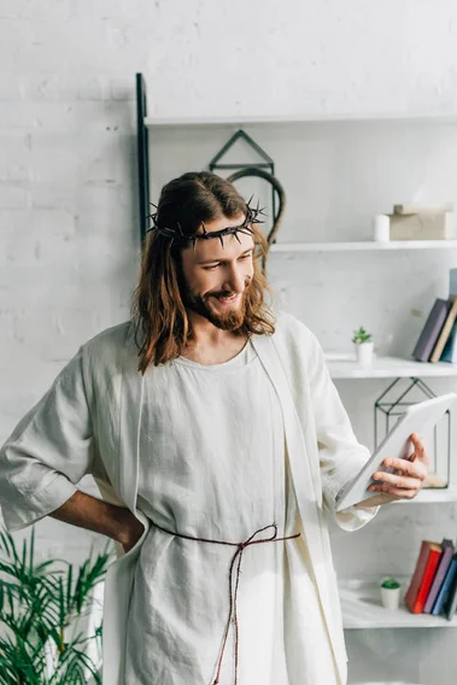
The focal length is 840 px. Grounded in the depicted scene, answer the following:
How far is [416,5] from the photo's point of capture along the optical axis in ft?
7.49

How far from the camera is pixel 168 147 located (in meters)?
2.28

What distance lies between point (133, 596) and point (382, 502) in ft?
1.41

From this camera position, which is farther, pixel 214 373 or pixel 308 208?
pixel 308 208

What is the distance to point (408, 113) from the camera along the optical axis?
2132mm

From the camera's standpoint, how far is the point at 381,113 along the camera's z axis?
2.14 m

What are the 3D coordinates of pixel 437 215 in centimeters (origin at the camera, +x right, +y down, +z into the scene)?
(55, -33, 220)

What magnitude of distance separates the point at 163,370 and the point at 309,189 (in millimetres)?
1108

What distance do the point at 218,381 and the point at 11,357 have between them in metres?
1.16

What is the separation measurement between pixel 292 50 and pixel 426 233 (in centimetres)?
61

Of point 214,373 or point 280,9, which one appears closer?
point 214,373

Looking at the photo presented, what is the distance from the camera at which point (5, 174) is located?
2.30 metres

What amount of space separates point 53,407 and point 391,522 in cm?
138

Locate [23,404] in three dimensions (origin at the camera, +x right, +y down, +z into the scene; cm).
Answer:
(-58, 17, 237)

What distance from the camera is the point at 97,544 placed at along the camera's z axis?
2.38m

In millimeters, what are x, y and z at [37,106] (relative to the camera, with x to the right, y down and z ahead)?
(-514, -636, 2277)

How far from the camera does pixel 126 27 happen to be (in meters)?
2.25

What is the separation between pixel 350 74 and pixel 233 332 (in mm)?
1180

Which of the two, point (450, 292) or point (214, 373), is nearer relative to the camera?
point (214, 373)

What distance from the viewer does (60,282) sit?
233 centimetres

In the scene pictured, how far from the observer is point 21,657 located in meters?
1.86
